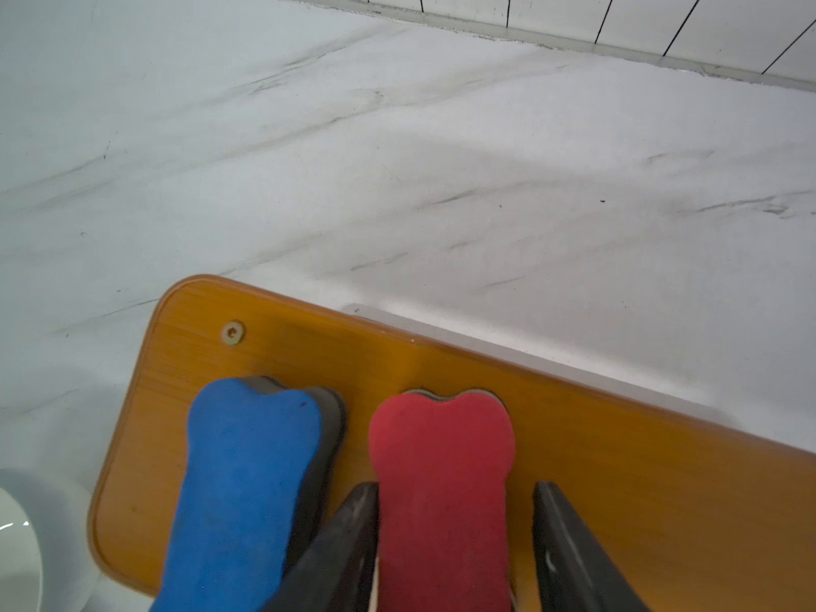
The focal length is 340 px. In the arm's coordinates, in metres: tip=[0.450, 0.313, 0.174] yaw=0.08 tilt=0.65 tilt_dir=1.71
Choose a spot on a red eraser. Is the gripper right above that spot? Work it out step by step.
Red eraser: pixel (443, 450)
Going straight down, the gripper lands at: (457, 501)
Gap right in the picture: about -0.003 m
Gap up in the picture: about 0.015 m
Picture right, in the arm's axes = (cos(yaw), sin(yaw)) = (cos(0.08), sin(0.08)) = (0.997, 0.080)
Picture up, in the arm's axes = (-sin(yaw), cos(yaw)) = (-0.080, 0.997)
Move = gap right * picture right + gap up * picture up = -0.003 * (0.997, 0.080) + 0.015 * (-0.080, 0.997) = (-0.004, 0.015) m
Target = tip + move = (0.450, 0.313) + (-0.004, 0.015) = (0.446, 0.328) m
Length of the move = sqrt((-0.004)^2 + 0.015^2) = 0.016 m
Lined up (within 0.02 m)? 0.016 < 0.02, so yes
